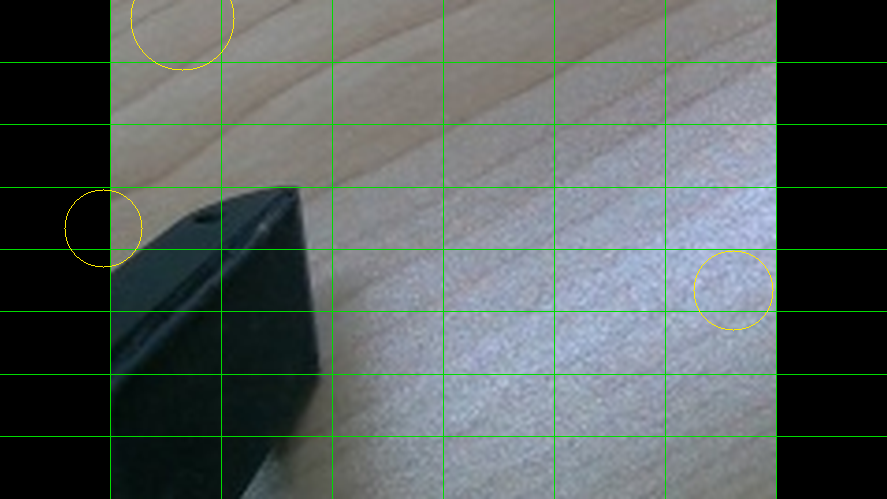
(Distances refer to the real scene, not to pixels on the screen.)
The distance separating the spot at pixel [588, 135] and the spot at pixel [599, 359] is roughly 3.2 centimeters.
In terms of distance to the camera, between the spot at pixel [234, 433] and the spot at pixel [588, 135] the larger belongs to the spot at pixel [588, 135].
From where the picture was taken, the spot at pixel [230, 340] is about 7.8 centimeters away.
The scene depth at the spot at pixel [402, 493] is 9.9 centimeters.
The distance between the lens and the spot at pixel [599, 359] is 10.0 centimeters.
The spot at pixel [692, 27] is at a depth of 11.6 centimeters.
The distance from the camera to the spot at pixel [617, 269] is 10.4 centimeters.
